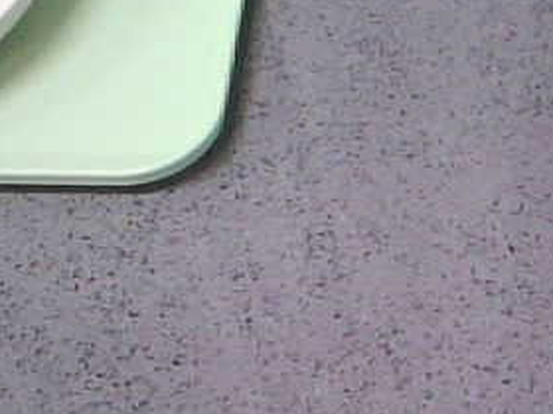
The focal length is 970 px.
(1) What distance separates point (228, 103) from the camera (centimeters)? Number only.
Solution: 39.6
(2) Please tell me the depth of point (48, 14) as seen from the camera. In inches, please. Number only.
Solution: 17.2
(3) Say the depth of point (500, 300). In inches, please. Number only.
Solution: 12.8
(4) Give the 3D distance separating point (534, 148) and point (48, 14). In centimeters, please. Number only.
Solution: 21.6
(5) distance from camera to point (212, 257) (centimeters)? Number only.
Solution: 35.1
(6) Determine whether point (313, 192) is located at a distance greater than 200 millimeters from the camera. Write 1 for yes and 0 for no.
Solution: 1
